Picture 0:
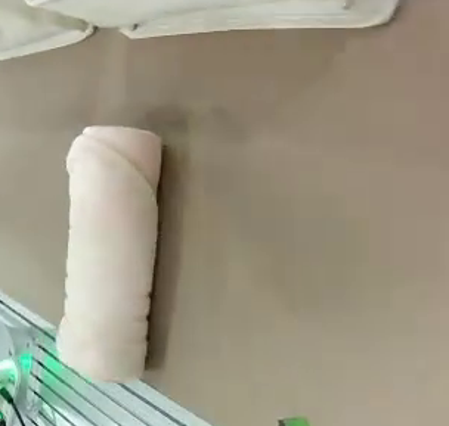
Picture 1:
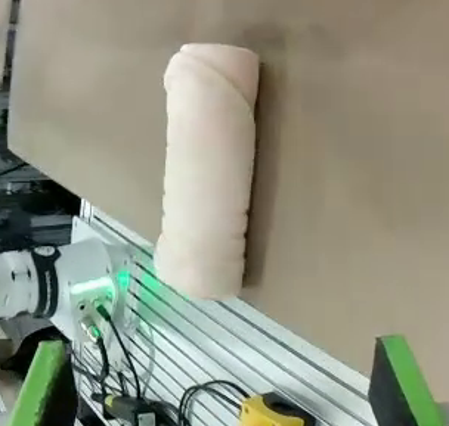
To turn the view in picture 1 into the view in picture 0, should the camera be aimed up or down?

Up

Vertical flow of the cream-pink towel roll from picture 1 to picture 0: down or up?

Down

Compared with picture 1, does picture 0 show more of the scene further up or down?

Up

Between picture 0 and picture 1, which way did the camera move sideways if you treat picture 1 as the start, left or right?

Right

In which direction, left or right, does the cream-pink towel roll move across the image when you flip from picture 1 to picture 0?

Left

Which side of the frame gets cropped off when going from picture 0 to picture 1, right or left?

Right

